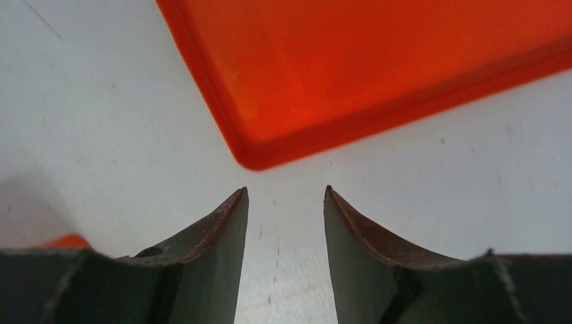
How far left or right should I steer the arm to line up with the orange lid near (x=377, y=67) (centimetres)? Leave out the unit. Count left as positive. -5.5
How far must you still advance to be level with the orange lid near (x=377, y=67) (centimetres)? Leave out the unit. 7.2
